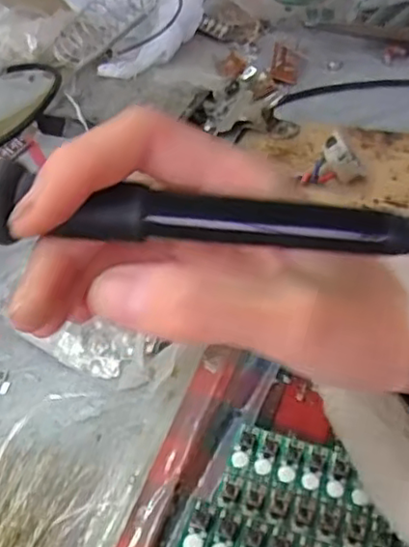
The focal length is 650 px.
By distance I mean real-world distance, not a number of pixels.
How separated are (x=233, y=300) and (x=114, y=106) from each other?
13.72 inches

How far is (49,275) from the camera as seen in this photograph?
17.8 cm

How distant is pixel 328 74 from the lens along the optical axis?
1.728ft

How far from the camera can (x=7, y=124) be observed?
0.48 m

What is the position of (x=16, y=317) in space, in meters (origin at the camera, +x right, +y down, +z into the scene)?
(-0.050, 0.011, 0.173)

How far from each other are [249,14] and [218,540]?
46.9 centimetres

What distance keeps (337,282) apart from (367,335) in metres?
0.02

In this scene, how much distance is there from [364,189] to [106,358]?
0.537ft

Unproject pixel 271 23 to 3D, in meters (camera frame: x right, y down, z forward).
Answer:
(0.060, -0.225, 0.570)

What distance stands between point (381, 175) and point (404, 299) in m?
0.19

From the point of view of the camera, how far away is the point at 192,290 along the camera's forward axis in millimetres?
161

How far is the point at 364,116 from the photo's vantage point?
491 millimetres

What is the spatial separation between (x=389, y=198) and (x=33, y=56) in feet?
1.21

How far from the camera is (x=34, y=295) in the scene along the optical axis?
17.5 cm

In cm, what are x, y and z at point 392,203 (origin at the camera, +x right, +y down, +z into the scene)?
(10.0, -3.8, 34.6)

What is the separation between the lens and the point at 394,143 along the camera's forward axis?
37.8 centimetres

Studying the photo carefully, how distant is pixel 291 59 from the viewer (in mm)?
523

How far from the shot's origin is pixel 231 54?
53.8cm
